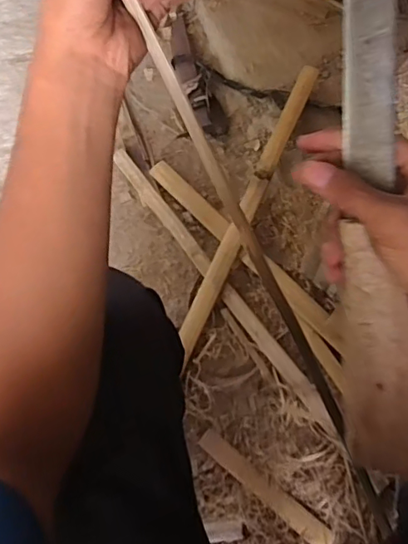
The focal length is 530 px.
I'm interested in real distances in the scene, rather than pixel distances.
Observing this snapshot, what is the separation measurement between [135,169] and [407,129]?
56.9cm

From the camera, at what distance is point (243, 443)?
0.83m

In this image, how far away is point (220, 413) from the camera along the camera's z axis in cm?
83.8

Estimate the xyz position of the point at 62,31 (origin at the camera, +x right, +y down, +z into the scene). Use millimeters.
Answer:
(-80, -136, 279)

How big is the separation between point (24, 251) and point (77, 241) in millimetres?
30

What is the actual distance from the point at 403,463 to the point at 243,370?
0.52 meters

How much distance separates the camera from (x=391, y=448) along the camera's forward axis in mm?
336

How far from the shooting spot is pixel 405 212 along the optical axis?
0.29 meters

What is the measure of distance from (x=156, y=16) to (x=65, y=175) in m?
0.12

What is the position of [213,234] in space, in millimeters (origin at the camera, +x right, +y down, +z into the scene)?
(16, -70, 902)

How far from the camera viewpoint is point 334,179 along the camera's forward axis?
12.43 inches

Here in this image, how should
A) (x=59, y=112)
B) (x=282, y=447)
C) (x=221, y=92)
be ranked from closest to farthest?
(x=59, y=112)
(x=282, y=447)
(x=221, y=92)

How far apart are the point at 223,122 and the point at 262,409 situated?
1.685 feet

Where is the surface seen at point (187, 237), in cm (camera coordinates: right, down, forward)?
(-2.8, -6.4, 90.6)

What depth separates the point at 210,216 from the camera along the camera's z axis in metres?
0.92

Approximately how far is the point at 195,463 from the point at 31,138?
63.0cm

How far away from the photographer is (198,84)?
96.8 centimetres

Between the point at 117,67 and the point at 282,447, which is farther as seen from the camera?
the point at 282,447

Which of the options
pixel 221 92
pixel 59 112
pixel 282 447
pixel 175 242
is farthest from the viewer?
pixel 221 92

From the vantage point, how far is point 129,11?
0.31 meters

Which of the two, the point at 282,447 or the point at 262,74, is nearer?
the point at 282,447

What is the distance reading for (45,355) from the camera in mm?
308
